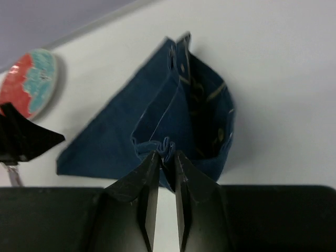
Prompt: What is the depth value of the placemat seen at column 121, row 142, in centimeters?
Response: 39.2 centimeters from the camera.

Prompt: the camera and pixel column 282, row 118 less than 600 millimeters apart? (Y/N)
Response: Y

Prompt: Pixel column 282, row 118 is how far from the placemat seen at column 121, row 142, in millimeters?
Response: Estimated: 276 millimeters.

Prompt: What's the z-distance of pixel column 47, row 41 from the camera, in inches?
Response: I'd say 23.8 inches.

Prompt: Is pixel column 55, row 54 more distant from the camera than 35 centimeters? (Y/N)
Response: Y

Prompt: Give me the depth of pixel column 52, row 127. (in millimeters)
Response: Roughly 494 millimeters.

